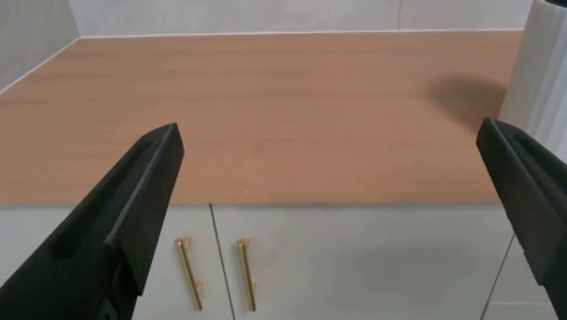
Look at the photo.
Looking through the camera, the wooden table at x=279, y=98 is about 65.8 cm away.
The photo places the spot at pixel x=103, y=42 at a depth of 93.3 cm.
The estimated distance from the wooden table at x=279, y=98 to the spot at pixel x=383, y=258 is 30.1 cm.
